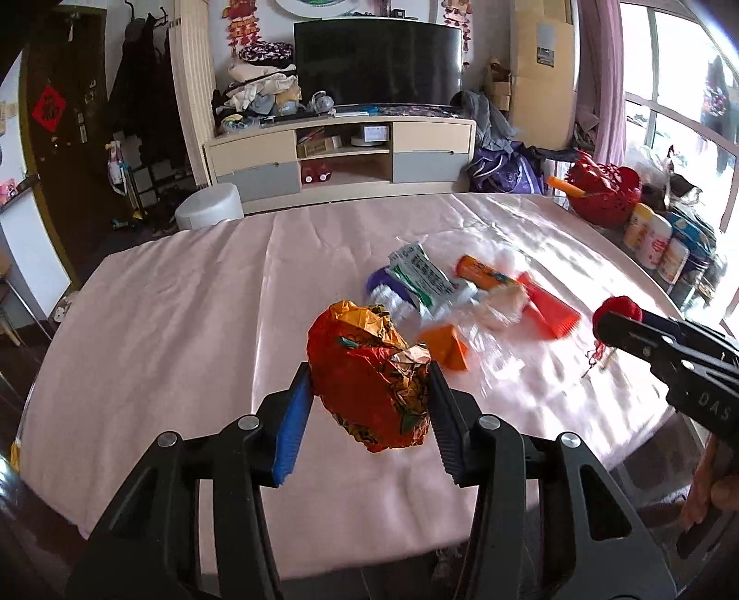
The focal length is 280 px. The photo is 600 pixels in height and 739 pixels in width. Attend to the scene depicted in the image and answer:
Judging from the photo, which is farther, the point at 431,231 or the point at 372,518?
the point at 431,231

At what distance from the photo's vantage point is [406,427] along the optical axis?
10.2cm

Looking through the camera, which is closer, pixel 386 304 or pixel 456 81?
pixel 386 304

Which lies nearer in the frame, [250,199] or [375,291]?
[375,291]

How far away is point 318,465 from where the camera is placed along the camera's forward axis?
17.6 centimetres

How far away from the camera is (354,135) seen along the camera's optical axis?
1.381 metres

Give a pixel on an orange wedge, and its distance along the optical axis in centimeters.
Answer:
[446,346], 22.2 centimeters

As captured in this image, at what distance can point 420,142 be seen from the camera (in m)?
1.333

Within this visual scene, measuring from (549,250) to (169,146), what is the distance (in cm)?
198.1

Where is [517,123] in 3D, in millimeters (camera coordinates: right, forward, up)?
(963, 1412, 1135)

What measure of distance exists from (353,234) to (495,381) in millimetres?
286

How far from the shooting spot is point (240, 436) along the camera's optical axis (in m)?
0.067

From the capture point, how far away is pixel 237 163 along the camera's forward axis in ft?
4.054

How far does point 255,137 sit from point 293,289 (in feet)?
4.161

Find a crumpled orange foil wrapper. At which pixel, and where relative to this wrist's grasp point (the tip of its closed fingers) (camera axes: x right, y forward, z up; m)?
(370, 379), offset (0.000, -0.030, 0.005)

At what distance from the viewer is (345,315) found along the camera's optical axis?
10.7 centimetres

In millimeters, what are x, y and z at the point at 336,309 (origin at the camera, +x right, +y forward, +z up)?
(-13, 109, -5)

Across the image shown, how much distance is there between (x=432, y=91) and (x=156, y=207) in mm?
2001

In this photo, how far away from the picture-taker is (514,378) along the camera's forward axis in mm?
223
